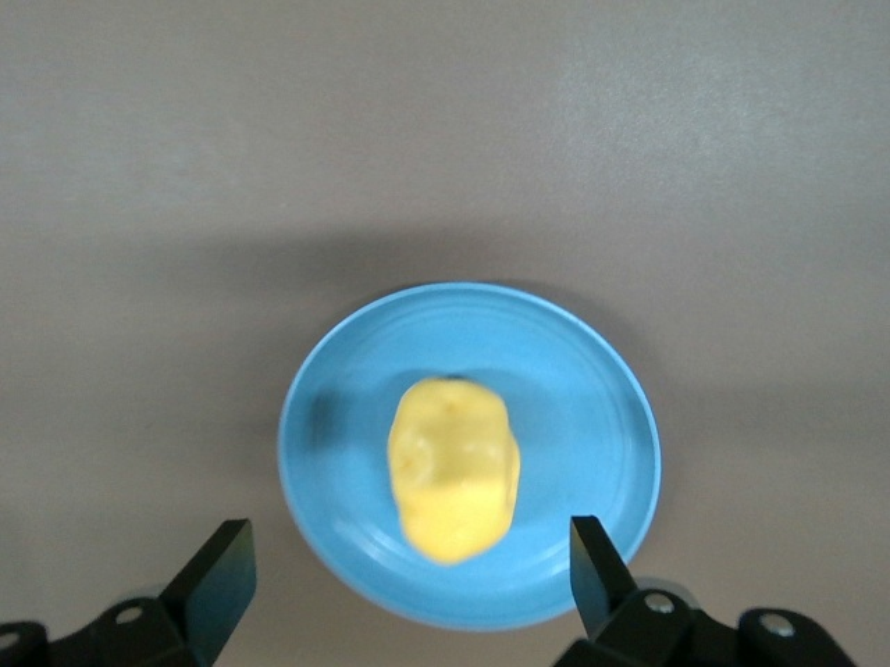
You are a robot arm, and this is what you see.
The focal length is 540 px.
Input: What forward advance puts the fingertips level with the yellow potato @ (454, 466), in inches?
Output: Approx. 2.9 inches.
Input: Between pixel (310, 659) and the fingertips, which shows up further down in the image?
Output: Pixel (310, 659).
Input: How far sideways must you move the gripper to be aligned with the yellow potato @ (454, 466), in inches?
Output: Right by 0.5 inches.
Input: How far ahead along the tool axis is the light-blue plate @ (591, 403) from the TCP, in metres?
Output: Approx. 0.107 metres.
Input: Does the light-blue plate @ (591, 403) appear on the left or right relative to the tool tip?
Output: Right.
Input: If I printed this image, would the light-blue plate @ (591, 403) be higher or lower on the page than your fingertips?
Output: Higher.
